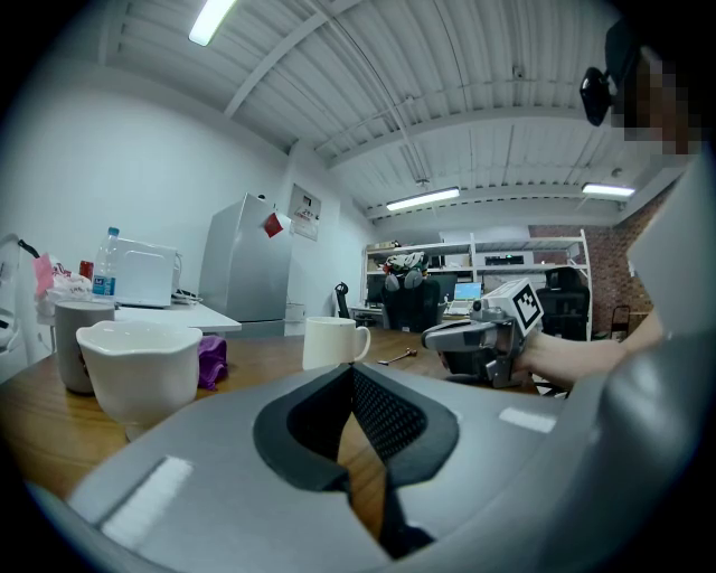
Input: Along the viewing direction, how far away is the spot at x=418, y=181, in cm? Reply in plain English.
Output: The spot at x=418, y=181 appears at a camera distance of 237.3cm.
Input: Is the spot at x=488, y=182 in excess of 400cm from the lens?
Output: No.
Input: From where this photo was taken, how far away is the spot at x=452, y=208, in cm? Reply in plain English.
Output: Looking through the camera, the spot at x=452, y=208 is about 296.0cm away.
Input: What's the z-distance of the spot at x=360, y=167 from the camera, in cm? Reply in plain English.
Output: Along the camera's viewing axis, the spot at x=360, y=167 is 228.3cm out.
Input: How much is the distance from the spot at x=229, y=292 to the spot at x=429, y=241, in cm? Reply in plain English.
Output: distance from the spot at x=229, y=292 to the spot at x=429, y=241 is roughly 329.8cm
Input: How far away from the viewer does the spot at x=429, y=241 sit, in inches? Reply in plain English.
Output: Relative to the camera, the spot at x=429, y=241 sits at a depth of 124.2in.
